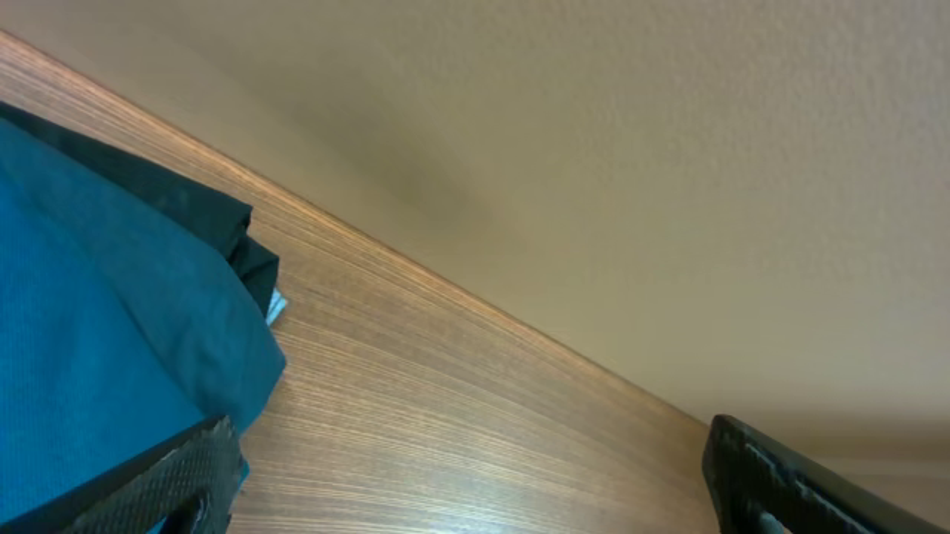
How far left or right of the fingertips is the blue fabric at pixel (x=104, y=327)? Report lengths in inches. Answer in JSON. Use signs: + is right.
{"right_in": -5.7}
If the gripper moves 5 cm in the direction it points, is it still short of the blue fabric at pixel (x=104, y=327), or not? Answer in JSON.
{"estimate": true}
